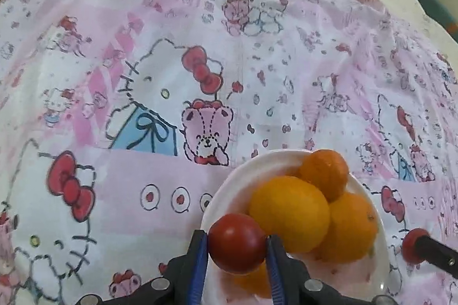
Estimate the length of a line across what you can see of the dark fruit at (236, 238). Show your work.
Real span: about 3.1 cm
Endpoints: (236, 213), (236, 274)
Span in pixels = 274 - 213 = 61 px
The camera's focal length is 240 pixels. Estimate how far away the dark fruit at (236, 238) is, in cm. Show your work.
Depth = focal length * real span / span in pixels = 240 * 3.1 / 61 = 12.2 cm
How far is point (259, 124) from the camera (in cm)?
21.6
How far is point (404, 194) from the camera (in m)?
0.254
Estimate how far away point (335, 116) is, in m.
0.257
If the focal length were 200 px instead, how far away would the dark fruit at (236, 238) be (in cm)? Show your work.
Depth = focal length * real span / span in pixels = 200 * 3.1 / 61 = 10.2 cm
